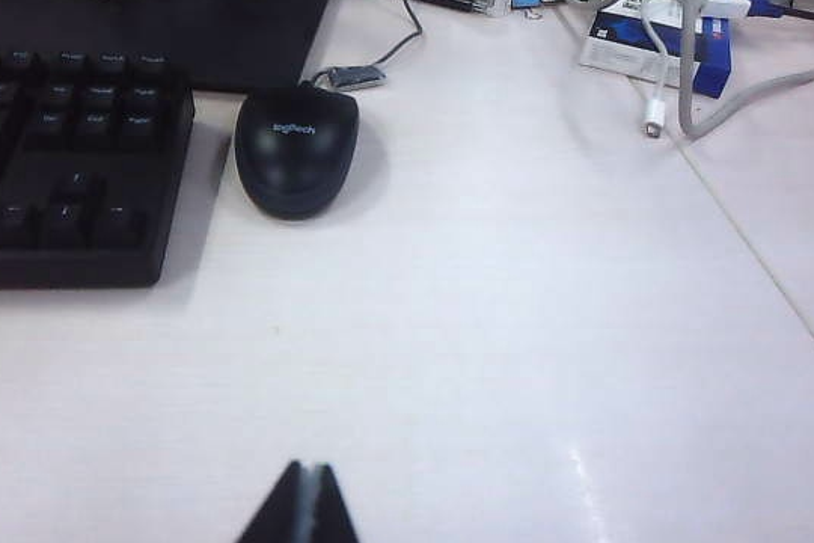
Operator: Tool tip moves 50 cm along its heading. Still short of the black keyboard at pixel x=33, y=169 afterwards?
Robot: no
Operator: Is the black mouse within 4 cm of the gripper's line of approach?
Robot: no
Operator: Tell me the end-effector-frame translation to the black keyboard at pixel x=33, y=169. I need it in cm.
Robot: left by 13.9 cm; down by 5.3 cm; forward by 19.7 cm
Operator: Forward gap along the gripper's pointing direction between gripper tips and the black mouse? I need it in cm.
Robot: about 23.7 cm
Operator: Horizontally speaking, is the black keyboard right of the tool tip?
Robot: no
